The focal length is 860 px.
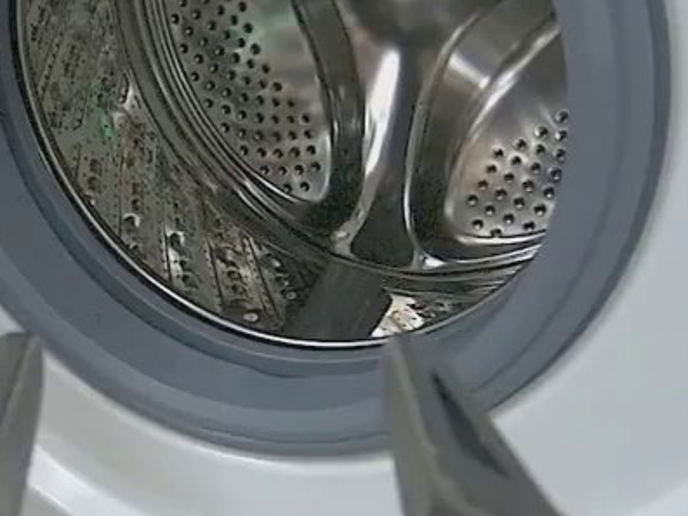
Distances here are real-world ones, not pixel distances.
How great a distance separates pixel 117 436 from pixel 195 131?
0.361 m

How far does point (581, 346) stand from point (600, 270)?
36mm

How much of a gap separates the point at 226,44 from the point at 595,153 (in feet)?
1.585

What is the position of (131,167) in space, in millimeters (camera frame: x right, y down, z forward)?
(-176, -75, 692)

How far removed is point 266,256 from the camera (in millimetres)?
751

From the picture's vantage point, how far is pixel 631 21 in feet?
0.948

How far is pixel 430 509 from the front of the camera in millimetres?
89

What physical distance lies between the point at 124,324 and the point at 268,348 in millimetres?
85

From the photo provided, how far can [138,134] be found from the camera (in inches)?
27.98

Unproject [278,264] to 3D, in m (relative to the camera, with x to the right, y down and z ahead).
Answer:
(-0.058, 0.007, 0.751)

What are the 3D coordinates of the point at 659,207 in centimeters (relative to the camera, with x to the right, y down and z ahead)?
(10.6, -1.7, 31.5)

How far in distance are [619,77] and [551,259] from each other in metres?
0.069

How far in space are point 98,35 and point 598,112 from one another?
1.579 ft

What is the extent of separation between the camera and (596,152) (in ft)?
1.006

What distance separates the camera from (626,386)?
0.343 meters

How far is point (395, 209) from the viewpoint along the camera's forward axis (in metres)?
0.763

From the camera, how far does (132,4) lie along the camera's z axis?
2.326 feet

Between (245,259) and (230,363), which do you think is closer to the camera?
(230,363)

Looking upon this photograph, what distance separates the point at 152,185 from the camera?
0.701 meters
